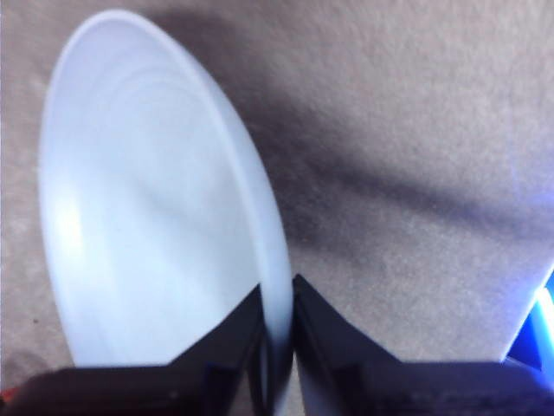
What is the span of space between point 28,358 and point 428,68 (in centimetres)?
31.2

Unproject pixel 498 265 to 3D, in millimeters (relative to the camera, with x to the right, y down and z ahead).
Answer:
(87, 23, 161)

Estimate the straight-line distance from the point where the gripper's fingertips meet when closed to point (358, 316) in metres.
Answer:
0.071

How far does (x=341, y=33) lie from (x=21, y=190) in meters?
0.225

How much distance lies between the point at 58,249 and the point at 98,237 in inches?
1.03

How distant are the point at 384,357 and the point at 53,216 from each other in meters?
0.211

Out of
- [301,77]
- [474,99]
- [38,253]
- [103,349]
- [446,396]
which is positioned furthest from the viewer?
[38,253]

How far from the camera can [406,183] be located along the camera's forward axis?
16.8 cm

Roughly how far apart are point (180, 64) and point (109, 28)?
0.245ft

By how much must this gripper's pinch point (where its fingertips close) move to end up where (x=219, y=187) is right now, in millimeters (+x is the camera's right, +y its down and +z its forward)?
(-27, -38, 35)

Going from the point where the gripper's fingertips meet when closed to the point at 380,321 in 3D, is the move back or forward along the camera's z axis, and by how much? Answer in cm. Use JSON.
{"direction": "forward", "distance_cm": 5.6}

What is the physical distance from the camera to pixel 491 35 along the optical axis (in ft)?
0.499

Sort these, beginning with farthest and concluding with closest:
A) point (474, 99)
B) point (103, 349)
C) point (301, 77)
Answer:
point (103, 349)
point (301, 77)
point (474, 99)

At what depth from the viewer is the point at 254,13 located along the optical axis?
0.183m

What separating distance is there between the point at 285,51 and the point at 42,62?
15.8cm

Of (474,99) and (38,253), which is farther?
(38,253)

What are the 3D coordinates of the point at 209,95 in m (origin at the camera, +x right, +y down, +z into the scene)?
(-0.021, -0.032, 0.113)

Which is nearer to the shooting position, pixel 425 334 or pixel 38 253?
pixel 425 334

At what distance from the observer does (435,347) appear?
0.173 m

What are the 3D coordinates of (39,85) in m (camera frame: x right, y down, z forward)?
(-0.150, -0.076, 0.242)

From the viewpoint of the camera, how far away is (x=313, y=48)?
175 mm

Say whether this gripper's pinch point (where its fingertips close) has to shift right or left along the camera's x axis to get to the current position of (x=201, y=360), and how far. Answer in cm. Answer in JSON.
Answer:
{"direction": "left", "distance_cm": 1.8}

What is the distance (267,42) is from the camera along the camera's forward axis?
0.182m

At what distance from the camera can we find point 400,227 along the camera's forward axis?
0.171 m

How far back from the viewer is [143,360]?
0.200 m

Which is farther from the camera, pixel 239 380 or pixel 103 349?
pixel 103 349

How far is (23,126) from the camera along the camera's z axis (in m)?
0.251
